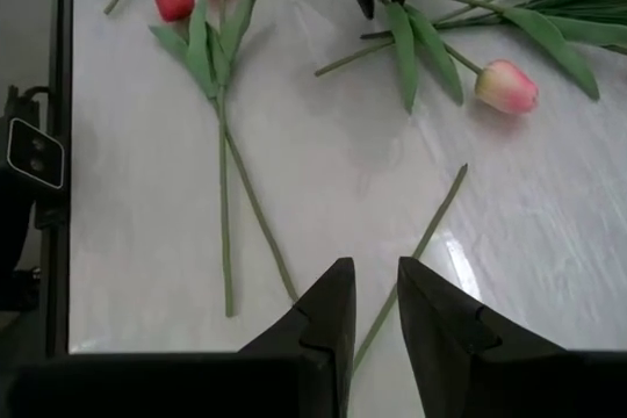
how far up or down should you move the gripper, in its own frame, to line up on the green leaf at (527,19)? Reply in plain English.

The gripper should go 9.6 centimetres up.

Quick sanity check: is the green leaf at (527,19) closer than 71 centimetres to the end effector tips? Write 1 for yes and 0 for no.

1

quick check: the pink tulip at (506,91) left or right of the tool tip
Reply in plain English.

The pink tulip at (506,91)? right.

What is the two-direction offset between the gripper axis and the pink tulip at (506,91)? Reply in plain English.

It's 10.5 centimetres right and 4.3 centimetres up.

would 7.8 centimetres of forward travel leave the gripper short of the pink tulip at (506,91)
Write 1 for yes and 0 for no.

1

